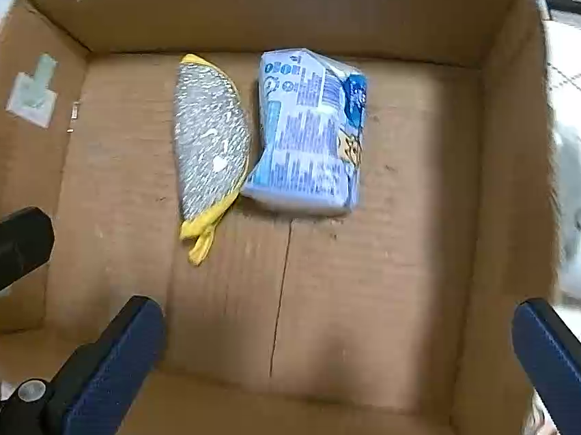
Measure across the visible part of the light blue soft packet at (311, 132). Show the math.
True size ≈ 6.4 cm
Endpoints: (259, 126), (363, 138)
Size in the image = √((363 − 259)² + (138 − 126)²) = 105 px
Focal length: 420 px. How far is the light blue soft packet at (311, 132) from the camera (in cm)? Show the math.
Depth = focal length × true size / size in the image = 420 × 6.4 / 105 = 25.6 cm
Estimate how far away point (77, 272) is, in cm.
28.1
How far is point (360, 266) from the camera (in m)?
0.263
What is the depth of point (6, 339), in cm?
21.6
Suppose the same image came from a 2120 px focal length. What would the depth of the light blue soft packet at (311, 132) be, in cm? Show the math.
Depth = focal length × true size / size in the image = 2120 × 6.4 / 105 = 129.2 cm
